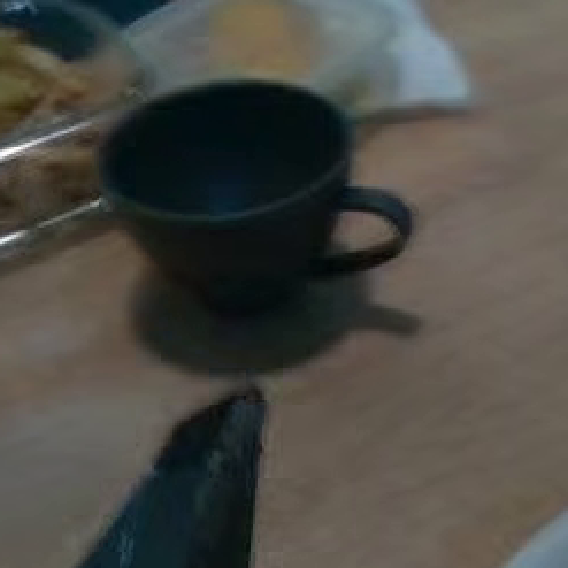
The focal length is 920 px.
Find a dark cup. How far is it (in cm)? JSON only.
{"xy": [226, 178], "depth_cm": 39.6}
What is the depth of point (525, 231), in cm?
41.3
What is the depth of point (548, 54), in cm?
53.6
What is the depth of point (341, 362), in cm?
35.8
